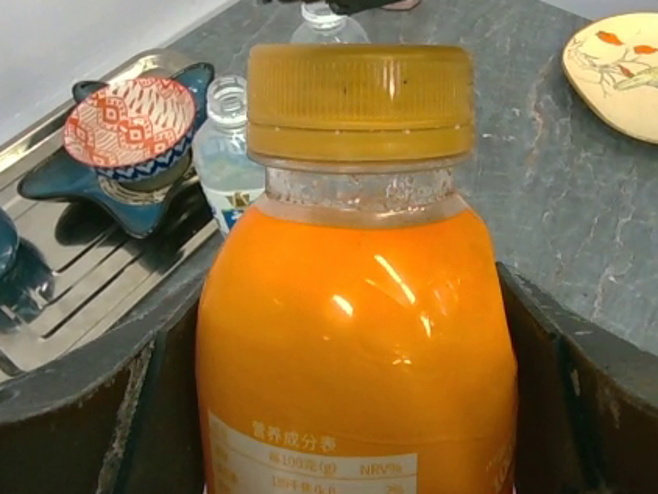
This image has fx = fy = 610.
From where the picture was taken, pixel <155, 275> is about 0.53 m away.
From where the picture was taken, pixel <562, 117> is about 0.59 m away.
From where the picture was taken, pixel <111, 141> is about 0.59 m away.
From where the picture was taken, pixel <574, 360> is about 0.09 m away.
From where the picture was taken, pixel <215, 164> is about 0.39 m away.
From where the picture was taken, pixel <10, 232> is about 0.54 m away.
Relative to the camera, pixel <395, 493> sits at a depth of 0.10 m.
